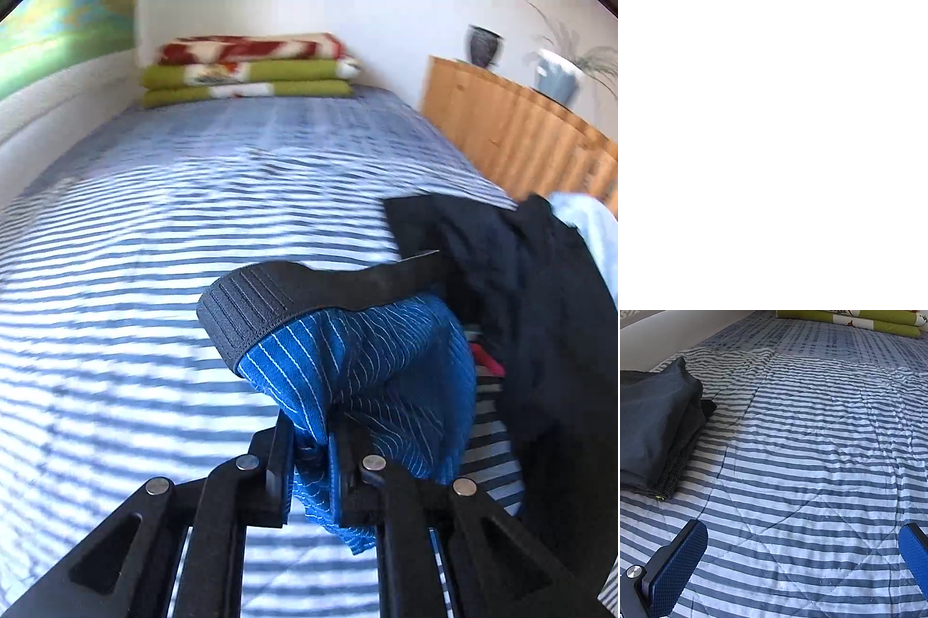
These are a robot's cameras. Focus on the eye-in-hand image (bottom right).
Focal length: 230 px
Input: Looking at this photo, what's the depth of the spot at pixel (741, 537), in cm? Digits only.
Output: 31.5
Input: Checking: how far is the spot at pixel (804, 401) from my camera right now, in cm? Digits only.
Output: 56.9
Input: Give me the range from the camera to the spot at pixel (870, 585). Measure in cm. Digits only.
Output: 25.0
